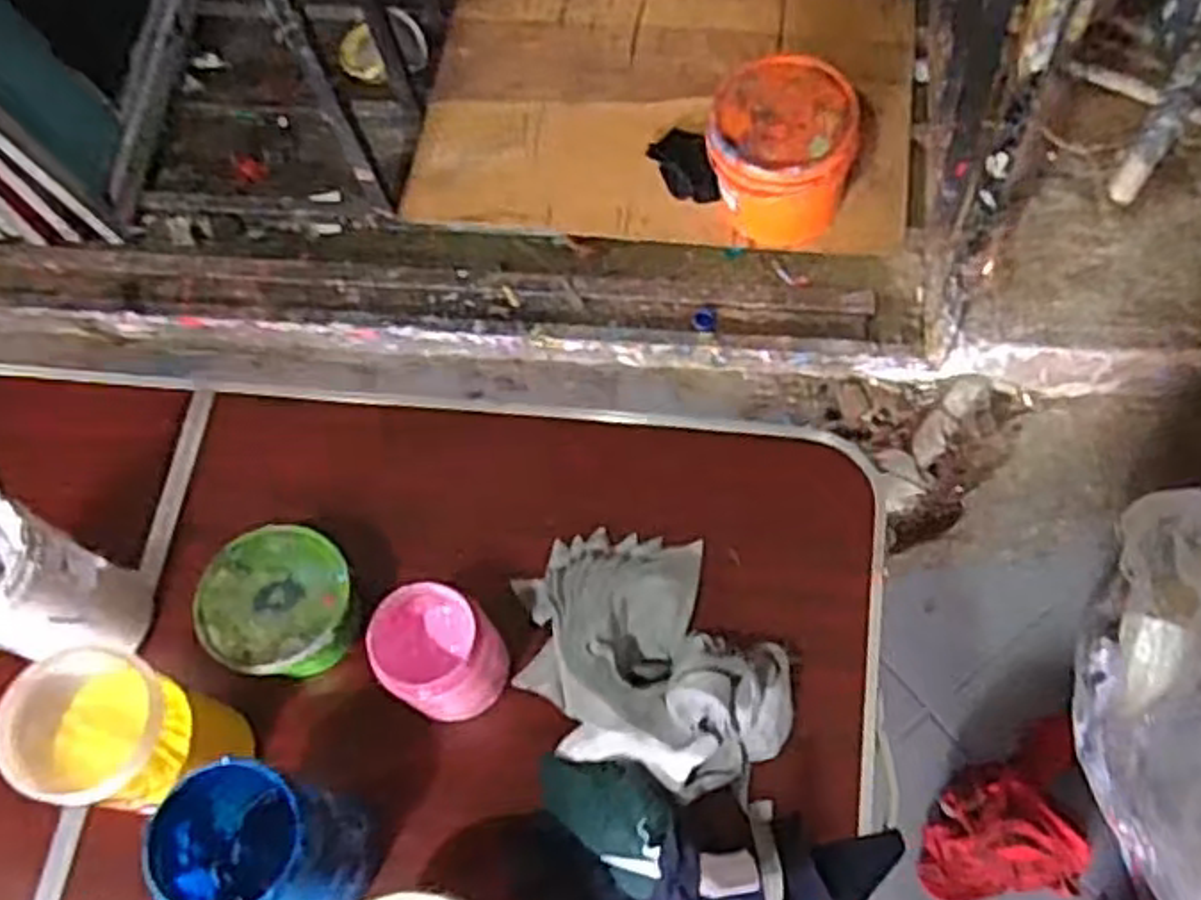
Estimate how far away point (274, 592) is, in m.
0.746
